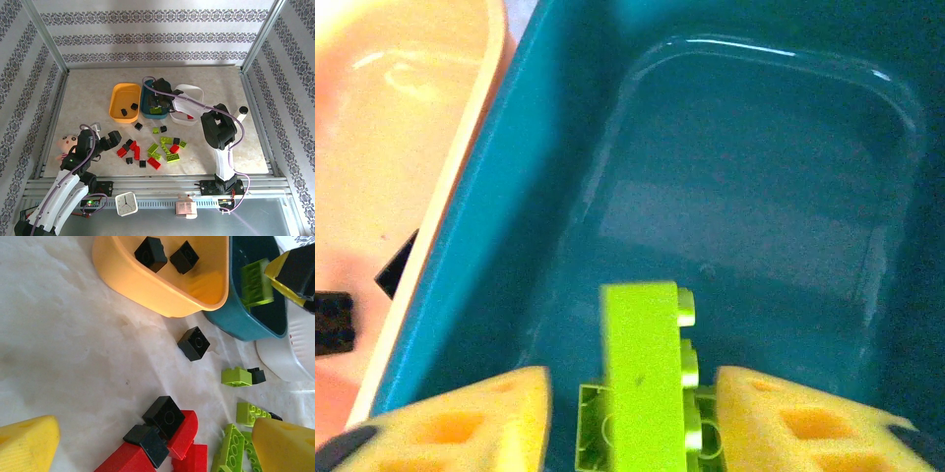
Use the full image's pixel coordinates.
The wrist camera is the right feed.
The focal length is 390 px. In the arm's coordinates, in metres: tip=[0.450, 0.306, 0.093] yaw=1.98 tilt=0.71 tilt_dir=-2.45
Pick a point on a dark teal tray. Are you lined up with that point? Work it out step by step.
Dark teal tray: pixel (758, 197)
Going straight down, the gripper lands at: (632, 386)
Gap right in the picture: about 0.040 m
Gap up in the picture: about 0.070 m
Picture right, in the arm's axes = (cos(yaw), sin(yaw)) = (cos(1.98), sin(1.98)) = (-0.398, 0.917)
Picture up, in the arm's axes = (-sin(yaw), cos(yaw)) = (-0.917, -0.398)
Move = gap right * picture right + gap up * picture up = 0.040 * (-0.398, 0.917) + 0.070 * (-0.917, -0.398) = (-0.080, 0.009) m
New position = tip + move = (0.450, 0.306) + (-0.080, 0.009) = (0.370, 0.315) m
Length of the move = sqrt((-0.080)^2 + 0.009^2) = 0.081 m
Lined up (within 0.02 m)? 0.081 >= 0.02, so no
